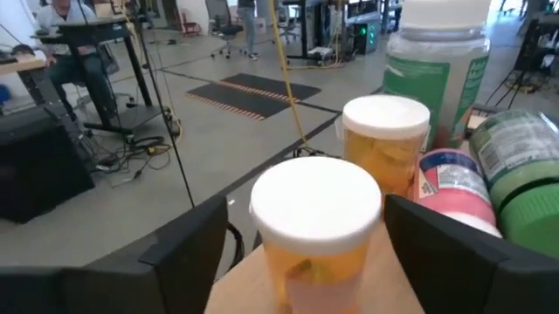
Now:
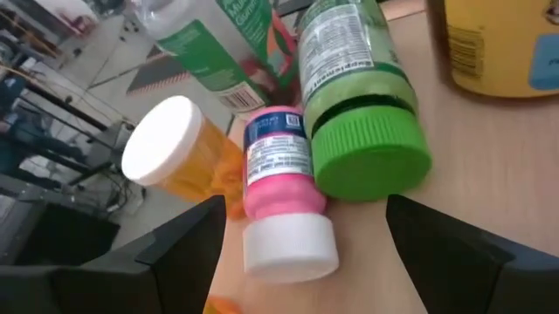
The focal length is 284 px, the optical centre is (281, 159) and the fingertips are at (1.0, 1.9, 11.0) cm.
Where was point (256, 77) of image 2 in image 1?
[441, 129]
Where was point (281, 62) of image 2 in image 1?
[462, 132]
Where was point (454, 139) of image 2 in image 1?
out of view
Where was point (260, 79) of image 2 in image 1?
[441, 132]
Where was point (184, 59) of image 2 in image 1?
[404, 82]
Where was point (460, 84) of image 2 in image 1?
out of view
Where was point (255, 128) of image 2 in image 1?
[447, 157]
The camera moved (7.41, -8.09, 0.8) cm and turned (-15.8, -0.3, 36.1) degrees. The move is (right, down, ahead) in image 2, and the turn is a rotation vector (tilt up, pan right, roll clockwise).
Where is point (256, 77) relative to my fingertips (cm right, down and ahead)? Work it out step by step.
In image 1: (441, 129)
Lens distortion: small
Without the rotation = (441, 129) rotated by (15.8, 0.3, -36.1) degrees = (382, -54)
Parallax in y = -54 - 77 = -131 px
Pixels from centre = -54 - 159 = -213 px
Depth = (focal length * move down - pixels from centre * move ahead) / parallax = (284 * (-8.09) - (-213) * 0.8) / (-131) = (-2297.56 - (-170.4)) / (-131) = -2127.16 / (-131) = 16.2 cm
Right of the camera = (x - centre x) * depth / focal length = (256 - 281) * 16.2 / 284 = -1.4 cm
Down from the camera = (y - centre y) * depth / focal length = (77 - 159) * 16.2 / 284 = -4.7 cm
Offset = (right, down, depth) - fingertips = (-1.4, -4.7, 16.2) - (1.0, 1.9, 11.0) = (-2.4, -6.6, 5.2) cm
Between the fingers? no
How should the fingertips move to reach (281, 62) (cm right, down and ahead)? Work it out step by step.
In image 1: (462, 132)
Lens distortion: small
Without the rotation = (462, 132) rotated by (15.8, 0.3, -36.1) degrees = (404, -66)
Parallax in y = -66 - 62 = -128 px
Pixels from centre = -66 - 159 = -225 px
Depth = (focal length * move down - pixels from centre * move ahead) / parallax = (284 * (-8.09) - (-225) * 0.8) / (-128) = (-2297.56 - (-180)) / (-128) = -2117.56 / (-128) = 16.5 cm
Right of the camera = (x - centre x) * depth / focal length = (281 - 281) * 16.5 / 284 = 0.0 cm
Down from the camera = (y - centre y) * depth / focal length = (62 - 159) * 16.5 / 284 = -5.6 cm
Offset = (right, down, depth) - fingertips = (0.0, -5.6, 16.5) - (1.0, 1.9, 11.0) = (-1.0, -7.5, 5.5) cm
Between the fingers? no
